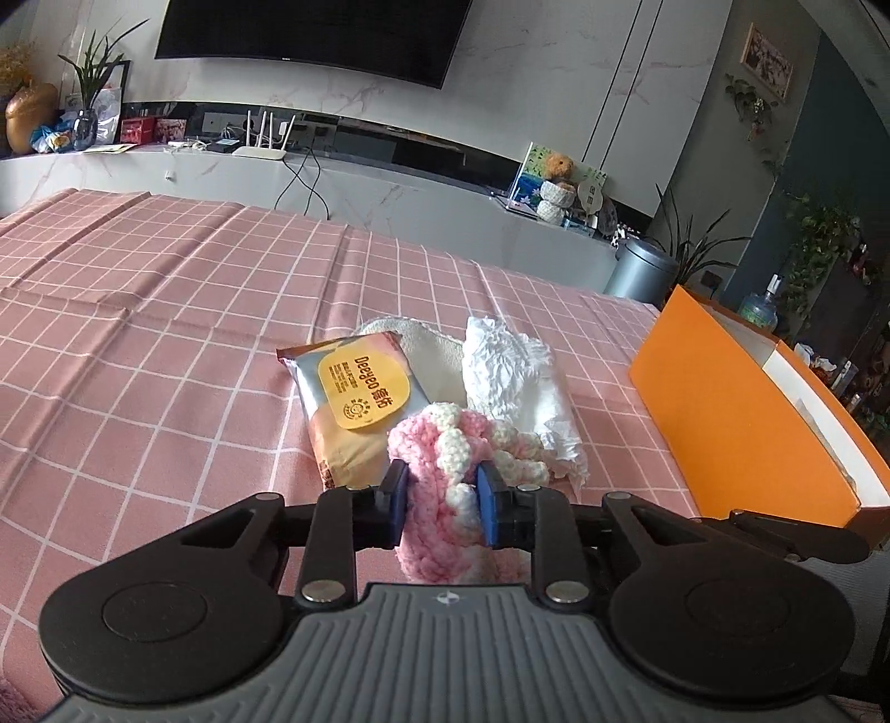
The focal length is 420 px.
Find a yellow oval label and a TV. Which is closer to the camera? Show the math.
Yellow oval label: pixel (366, 385), depth ≈ 23.4 cm
TV: pixel (394, 38), depth ≈ 114.1 cm
Comparison: 23.4 < 114.1
Answer: yellow oval label
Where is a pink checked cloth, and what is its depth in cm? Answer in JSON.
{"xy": [149, 405], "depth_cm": 21.1}
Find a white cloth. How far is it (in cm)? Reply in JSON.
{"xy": [511, 375], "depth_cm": 25.6}
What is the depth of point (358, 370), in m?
0.244
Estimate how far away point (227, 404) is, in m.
0.236
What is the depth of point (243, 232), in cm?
44.8
